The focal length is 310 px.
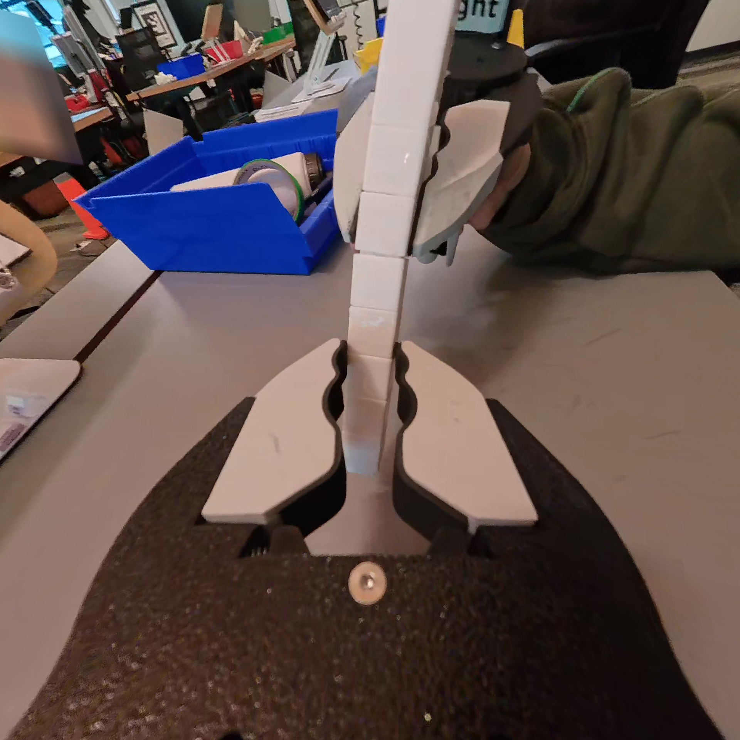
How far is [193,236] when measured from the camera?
0.350 m

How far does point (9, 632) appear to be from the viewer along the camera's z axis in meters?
0.177

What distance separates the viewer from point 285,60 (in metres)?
3.704

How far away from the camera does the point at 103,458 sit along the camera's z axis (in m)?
0.245

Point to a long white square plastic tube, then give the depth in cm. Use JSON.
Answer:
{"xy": [391, 224], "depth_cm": 11.0}

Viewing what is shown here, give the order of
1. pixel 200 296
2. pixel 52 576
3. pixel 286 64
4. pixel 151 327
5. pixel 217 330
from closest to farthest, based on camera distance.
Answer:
pixel 52 576
pixel 217 330
pixel 151 327
pixel 200 296
pixel 286 64

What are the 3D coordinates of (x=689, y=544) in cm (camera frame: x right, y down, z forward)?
(14.7, 8.0, 14.3)

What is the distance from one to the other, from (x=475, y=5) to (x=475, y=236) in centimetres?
19.1

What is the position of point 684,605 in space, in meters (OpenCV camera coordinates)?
(0.132, 0.099, 0.131)

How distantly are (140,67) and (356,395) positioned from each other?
463.6 centimetres

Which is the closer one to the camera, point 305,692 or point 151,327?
point 305,692

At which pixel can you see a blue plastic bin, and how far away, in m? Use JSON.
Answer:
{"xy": [208, 236], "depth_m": 0.343}

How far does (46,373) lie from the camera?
12.90 inches

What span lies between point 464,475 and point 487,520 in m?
0.011

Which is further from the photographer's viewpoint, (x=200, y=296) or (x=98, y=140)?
(x=98, y=140)

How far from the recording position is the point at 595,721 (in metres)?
0.037

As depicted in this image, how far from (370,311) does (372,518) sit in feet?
0.397

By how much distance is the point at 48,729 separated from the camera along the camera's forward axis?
3.9cm

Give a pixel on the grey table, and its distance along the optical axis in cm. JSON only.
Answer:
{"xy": [560, 401], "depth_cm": 19.9}

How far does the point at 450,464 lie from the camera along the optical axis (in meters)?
0.073

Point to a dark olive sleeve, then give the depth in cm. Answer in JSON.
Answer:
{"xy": [624, 176], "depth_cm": 22.5}
